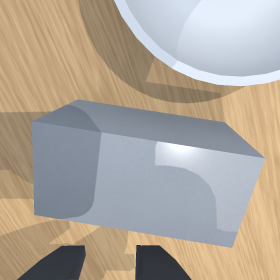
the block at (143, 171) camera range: 7 cm
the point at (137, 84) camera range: 10 cm
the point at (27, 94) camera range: 10 cm
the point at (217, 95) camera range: 10 cm
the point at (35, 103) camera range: 10 cm
